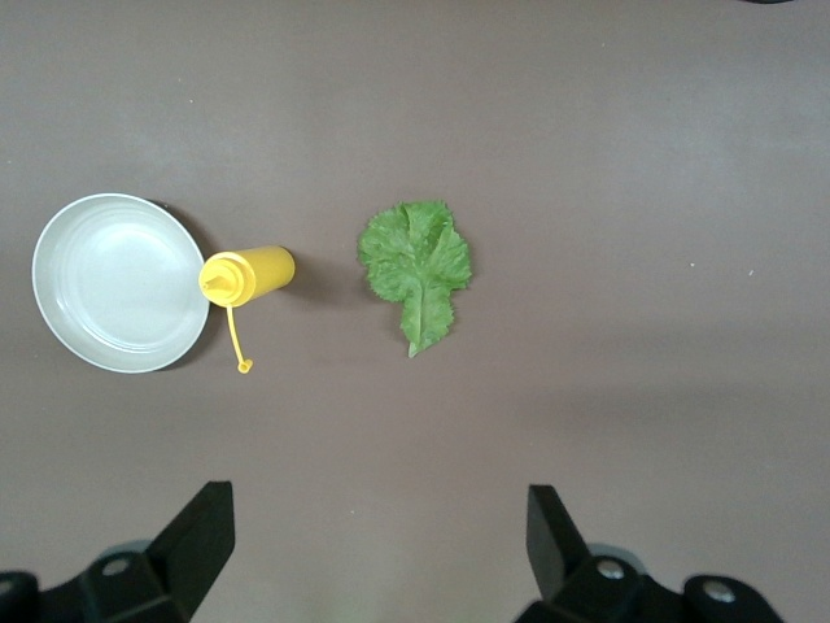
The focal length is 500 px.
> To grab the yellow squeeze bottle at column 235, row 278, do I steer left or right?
left
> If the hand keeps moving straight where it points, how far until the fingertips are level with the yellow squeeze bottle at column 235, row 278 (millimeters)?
262 mm
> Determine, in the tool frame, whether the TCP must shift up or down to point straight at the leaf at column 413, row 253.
up
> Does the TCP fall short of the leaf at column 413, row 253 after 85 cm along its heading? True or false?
false
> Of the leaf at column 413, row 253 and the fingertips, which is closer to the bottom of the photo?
the fingertips
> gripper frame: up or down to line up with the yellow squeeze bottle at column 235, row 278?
up
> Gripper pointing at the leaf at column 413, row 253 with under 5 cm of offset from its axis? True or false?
false
